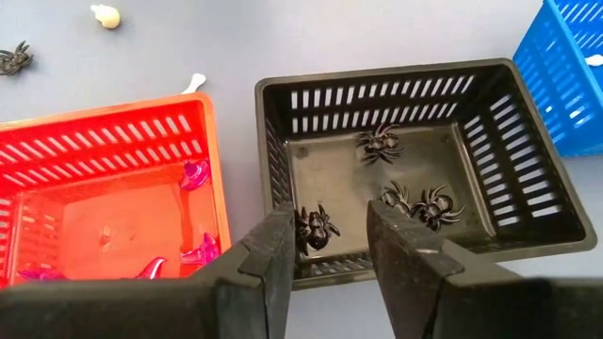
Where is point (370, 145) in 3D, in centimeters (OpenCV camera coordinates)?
(5.0, -1.8, 21.4)

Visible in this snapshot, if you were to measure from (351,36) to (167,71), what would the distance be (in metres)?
0.151

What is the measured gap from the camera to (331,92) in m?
0.184

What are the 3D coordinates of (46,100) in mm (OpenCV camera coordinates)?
(-188, -52, 225)

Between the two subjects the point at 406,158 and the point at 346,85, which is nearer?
the point at 346,85

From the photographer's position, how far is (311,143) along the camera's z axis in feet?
0.709

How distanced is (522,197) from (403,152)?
0.244 ft

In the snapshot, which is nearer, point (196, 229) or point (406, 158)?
point (196, 229)

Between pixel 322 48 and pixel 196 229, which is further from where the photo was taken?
pixel 322 48

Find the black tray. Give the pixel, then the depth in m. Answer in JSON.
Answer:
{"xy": [528, 221], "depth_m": 0.172}

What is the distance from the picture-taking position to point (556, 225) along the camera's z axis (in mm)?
158

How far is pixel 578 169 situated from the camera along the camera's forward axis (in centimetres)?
21.5

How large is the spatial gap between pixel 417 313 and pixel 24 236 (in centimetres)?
23.0

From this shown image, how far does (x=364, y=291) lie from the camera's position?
18.4 centimetres

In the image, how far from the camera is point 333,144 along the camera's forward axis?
216 mm

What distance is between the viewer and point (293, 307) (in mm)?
180

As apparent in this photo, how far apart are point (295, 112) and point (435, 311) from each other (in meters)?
0.150

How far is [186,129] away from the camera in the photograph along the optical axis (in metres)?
0.181
